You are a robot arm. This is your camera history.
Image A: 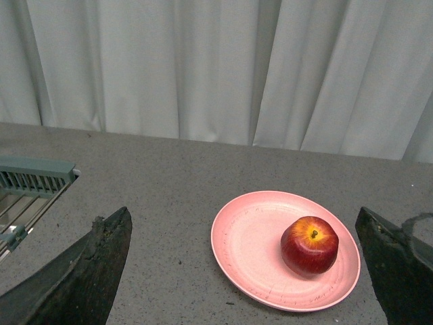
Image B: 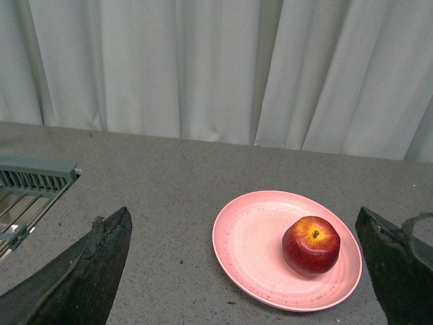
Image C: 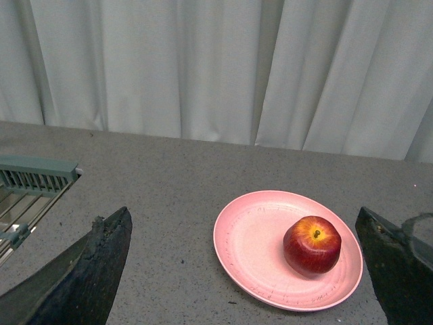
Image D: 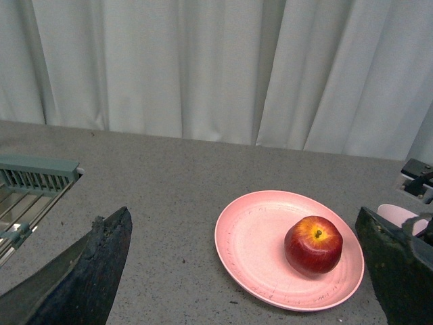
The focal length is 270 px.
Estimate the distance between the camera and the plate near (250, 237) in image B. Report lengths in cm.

Somewhere near 45.5 cm.

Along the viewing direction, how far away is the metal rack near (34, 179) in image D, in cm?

I'd estimate 63.3 cm.

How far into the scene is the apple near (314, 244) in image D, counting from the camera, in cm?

About 36.2 cm.

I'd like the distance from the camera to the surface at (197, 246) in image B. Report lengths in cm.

43.8 cm or so.

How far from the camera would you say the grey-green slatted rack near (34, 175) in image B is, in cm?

It's roughly 61.5 cm from the lens.

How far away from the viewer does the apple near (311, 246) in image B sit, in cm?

It's about 36.1 cm away.

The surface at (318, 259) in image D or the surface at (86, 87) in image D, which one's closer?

Pretty sure it's the surface at (318, 259) in image D.

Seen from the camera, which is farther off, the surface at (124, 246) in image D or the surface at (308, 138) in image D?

The surface at (308, 138) in image D is deeper.

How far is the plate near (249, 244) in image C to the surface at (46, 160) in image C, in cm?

Best guess: 50.4 cm.

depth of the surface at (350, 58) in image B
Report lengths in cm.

About 57.2 cm.

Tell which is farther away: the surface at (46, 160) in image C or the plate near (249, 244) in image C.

The surface at (46, 160) in image C is the more distant one.

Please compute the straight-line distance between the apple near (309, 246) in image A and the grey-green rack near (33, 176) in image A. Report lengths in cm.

I'd say 60.9 cm.

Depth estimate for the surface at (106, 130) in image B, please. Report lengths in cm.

About 77.4 cm.

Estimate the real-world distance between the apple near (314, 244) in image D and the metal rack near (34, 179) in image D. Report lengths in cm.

It's about 62.9 cm.

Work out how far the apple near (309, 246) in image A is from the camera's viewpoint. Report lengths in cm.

Its depth is about 36.0 cm.

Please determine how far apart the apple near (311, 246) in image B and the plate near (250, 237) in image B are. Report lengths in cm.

I get 11.8 cm.

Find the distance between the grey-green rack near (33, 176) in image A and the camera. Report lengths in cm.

Maybe 61.7 cm.

